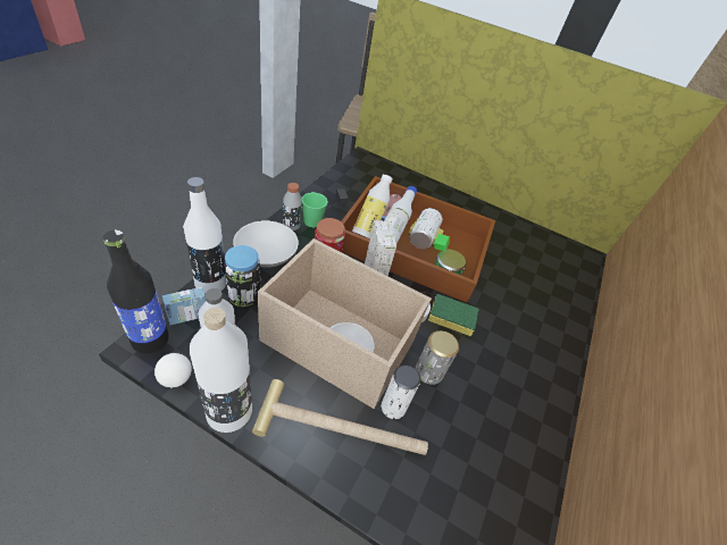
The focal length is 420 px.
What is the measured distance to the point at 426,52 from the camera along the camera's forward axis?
129.2cm

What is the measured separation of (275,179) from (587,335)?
5.966 feet

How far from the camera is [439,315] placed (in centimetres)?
106.0

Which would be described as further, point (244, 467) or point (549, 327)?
point (244, 467)

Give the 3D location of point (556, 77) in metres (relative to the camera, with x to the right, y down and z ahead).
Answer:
(0.529, -0.535, 1.167)

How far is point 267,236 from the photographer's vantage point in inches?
46.58

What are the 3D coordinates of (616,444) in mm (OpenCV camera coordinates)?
(437, 298, 735)

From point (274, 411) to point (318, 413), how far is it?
0.286 feet

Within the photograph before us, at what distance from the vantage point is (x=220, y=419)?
0.77 metres

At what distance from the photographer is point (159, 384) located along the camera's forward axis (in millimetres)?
859

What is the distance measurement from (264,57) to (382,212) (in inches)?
48.72

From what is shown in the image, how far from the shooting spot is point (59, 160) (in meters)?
2.23

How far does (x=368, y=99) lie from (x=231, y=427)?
3.777 ft

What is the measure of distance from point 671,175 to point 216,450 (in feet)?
5.15

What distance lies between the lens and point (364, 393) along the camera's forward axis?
0.88 m

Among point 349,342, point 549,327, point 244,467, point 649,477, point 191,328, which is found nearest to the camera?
point 649,477

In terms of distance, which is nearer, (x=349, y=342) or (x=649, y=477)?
(x=649, y=477)

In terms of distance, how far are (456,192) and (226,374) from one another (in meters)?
1.09

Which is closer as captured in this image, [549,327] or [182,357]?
[182,357]

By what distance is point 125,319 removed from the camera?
0.82m

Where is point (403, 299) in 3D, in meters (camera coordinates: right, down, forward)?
(0.089, 0.059, 0.935)

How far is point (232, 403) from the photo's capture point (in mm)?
740

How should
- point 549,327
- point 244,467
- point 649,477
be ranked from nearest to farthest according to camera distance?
point 649,477
point 549,327
point 244,467
